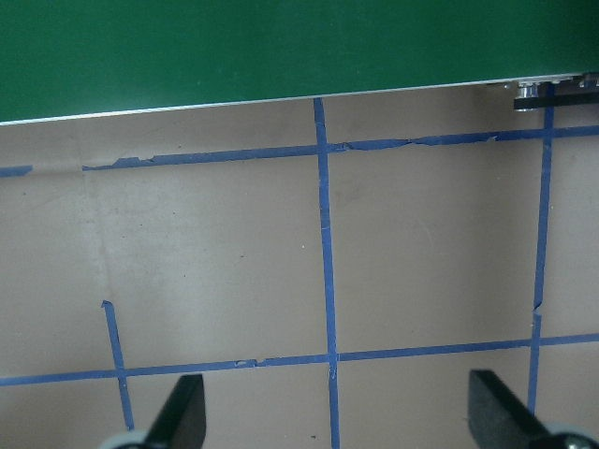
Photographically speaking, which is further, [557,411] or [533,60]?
[557,411]

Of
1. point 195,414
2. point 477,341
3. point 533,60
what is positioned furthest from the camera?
point 477,341

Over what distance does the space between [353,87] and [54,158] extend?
12.34 inches

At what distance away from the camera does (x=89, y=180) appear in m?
0.456

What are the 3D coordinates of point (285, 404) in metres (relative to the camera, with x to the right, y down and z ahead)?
(-0.019, 0.216, 0.522)

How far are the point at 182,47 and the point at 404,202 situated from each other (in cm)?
26.7

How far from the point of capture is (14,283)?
480 mm

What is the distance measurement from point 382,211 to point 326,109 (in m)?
0.124

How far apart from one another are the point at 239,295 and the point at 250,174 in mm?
137

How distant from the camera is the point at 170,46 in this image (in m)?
0.362

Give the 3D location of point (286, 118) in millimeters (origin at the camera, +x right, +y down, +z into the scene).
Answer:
(-15, -109, 446)

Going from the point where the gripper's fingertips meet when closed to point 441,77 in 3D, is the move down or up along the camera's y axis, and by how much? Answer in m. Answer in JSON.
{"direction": "up", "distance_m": 0.183}

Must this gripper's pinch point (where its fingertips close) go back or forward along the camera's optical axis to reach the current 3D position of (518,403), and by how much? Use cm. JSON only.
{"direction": "back", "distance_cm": 4.0}

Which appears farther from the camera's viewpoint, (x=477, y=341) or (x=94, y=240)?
(x=477, y=341)

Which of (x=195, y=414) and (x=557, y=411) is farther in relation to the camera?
(x=557, y=411)

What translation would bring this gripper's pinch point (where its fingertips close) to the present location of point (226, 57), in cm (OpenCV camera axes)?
(-7.4, -19.8, 20.4)

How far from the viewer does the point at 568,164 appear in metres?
0.464

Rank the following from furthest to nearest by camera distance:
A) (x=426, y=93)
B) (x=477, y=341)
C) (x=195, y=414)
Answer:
(x=477, y=341) → (x=426, y=93) → (x=195, y=414)

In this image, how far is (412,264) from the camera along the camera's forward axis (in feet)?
1.593

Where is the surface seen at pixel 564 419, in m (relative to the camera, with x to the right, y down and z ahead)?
(0.327, 0.242, 0.536)

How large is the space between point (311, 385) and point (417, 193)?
0.844 feet

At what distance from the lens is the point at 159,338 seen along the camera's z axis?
49.9 cm

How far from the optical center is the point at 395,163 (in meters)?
0.460

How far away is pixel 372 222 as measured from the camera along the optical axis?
18.65 inches

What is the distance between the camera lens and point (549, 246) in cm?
48.5

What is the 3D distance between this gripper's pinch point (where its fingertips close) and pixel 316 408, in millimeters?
400

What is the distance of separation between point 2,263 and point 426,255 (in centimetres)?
46.7
